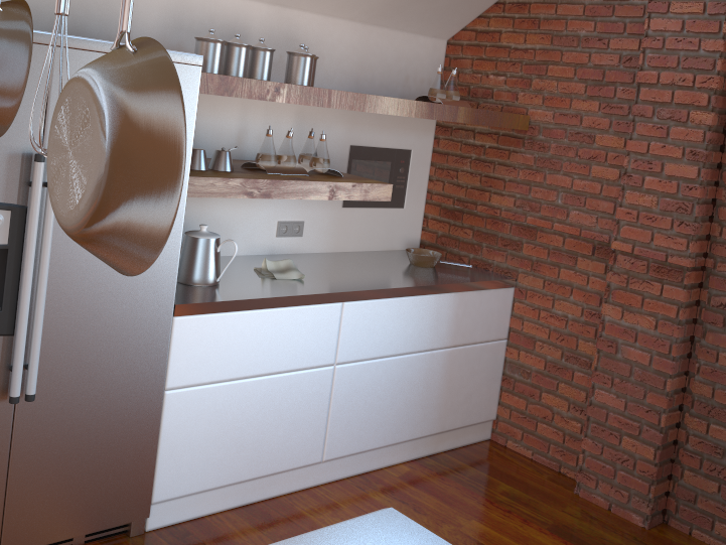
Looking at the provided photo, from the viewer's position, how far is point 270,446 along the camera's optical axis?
3751 mm

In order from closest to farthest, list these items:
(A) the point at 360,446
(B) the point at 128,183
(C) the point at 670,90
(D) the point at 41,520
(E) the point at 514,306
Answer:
(B) the point at 128,183, (D) the point at 41,520, (C) the point at 670,90, (A) the point at 360,446, (E) the point at 514,306

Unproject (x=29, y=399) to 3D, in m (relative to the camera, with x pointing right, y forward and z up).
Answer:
(-1.06, 2.93, -0.39)

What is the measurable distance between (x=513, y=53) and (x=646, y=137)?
99 cm

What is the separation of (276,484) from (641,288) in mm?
1780

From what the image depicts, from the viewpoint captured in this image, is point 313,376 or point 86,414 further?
point 313,376

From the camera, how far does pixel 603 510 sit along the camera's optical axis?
4.12m

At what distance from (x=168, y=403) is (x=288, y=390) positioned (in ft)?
1.81

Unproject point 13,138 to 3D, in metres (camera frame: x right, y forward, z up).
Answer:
(-1.07, 2.74, 0.41)

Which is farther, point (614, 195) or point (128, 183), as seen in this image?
point (614, 195)

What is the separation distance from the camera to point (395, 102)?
383cm

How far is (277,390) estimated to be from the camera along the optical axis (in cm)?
370

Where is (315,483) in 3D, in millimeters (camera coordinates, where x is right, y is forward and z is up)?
(-201, 3997, -900)

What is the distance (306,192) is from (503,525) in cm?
162

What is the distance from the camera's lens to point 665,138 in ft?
12.5

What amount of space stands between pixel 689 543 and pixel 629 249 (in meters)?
1.26

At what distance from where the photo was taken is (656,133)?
3812mm

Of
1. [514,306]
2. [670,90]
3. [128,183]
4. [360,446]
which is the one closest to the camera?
[128,183]

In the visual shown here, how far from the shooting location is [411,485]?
4134 millimetres

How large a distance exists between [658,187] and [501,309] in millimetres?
1104

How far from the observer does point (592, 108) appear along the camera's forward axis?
4.20 metres

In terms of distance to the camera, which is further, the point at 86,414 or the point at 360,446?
the point at 360,446

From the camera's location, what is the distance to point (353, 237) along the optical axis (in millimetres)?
4758
